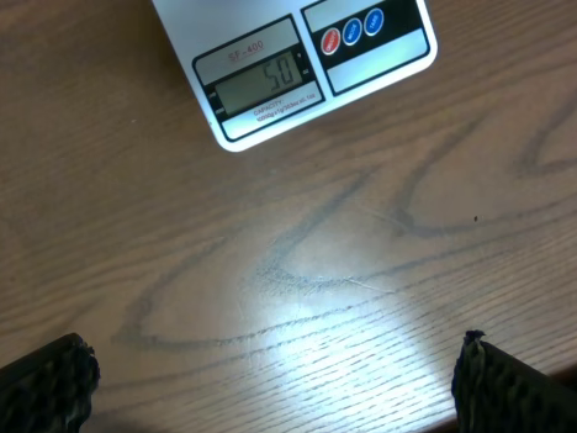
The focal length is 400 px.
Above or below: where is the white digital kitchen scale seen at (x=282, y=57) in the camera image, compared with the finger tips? above
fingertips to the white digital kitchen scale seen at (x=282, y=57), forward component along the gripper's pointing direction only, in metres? 0.195 metres
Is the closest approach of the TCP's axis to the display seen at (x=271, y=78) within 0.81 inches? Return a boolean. false
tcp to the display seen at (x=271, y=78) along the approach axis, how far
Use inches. 7.6 inches
